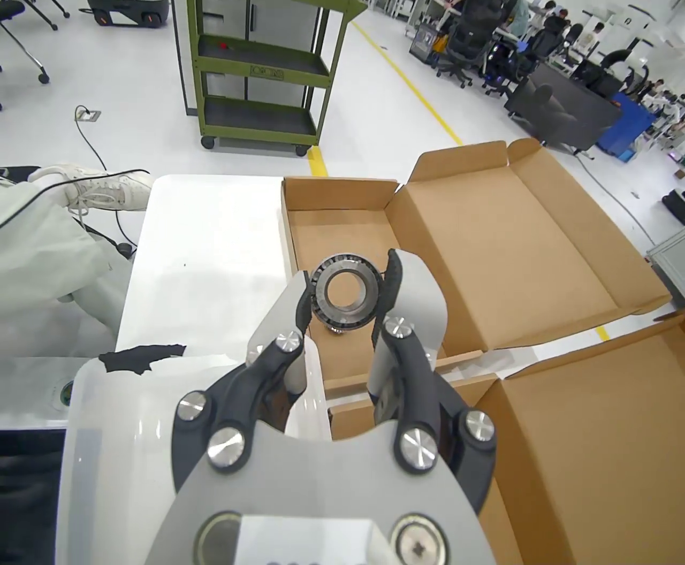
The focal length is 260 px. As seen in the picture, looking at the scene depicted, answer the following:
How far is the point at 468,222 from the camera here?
1.314ft

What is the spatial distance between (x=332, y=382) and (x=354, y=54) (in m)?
3.322

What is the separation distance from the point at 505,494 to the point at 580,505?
0.080 m

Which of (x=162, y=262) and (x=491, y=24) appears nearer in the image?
(x=162, y=262)

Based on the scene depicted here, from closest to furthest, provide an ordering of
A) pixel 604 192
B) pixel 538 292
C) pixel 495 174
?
pixel 538 292 → pixel 495 174 → pixel 604 192

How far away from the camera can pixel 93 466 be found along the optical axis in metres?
0.224

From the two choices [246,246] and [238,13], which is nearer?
[246,246]

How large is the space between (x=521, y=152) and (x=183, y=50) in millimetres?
1674

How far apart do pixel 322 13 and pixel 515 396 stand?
171.1cm

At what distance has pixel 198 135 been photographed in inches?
56.09

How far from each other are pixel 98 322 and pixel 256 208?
0.792 meters

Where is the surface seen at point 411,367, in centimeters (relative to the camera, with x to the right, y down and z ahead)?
(2.3, 2.9, 7.5)

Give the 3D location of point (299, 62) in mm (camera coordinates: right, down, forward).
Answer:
(-167, -1017, 1212)

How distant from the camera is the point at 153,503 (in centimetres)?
22.1

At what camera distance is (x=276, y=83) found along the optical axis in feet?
4.716

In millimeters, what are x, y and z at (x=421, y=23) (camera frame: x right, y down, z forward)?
(1021, -2842, 2748)

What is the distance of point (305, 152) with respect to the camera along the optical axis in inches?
58.85

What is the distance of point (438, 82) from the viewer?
264.1 centimetres

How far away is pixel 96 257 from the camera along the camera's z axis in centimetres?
43.1

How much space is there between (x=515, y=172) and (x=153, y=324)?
0.610 m

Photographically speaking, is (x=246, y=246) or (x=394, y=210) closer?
(x=246, y=246)

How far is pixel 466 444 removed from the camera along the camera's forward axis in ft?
0.205

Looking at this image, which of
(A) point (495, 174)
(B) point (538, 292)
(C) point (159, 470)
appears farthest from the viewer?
(A) point (495, 174)
